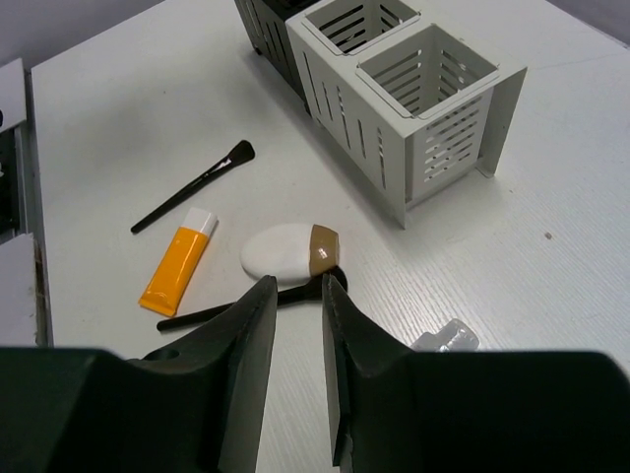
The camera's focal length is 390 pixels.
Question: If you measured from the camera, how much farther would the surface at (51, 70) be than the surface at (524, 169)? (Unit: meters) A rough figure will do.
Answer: 0.29 m

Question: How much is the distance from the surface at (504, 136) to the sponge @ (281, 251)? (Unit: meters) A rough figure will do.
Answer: 0.23 m

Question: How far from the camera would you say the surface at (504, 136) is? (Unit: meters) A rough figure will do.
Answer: 0.34 m

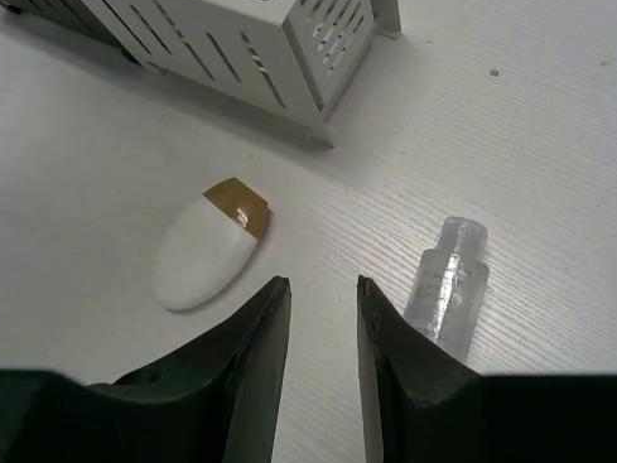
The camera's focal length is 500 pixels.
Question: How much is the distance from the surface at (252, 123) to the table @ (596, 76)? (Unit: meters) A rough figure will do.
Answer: 0.25 m

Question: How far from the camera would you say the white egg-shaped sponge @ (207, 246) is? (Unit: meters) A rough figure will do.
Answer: 0.34 m

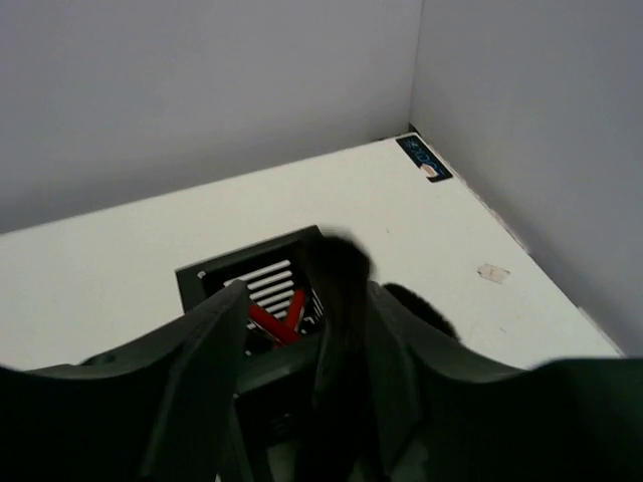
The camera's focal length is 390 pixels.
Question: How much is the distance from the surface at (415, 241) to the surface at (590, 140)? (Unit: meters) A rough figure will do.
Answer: 0.19 m

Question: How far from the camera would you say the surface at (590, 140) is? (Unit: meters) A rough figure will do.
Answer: 0.34 m

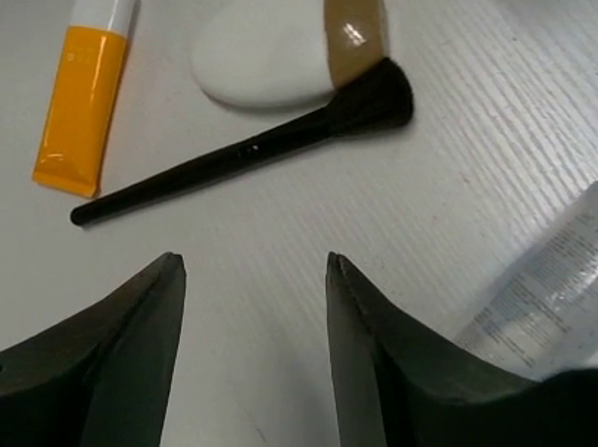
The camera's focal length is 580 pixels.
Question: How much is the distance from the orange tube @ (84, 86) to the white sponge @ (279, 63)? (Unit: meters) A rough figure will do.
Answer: 0.12 m

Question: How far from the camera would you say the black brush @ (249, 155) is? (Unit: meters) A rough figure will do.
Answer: 0.28 m

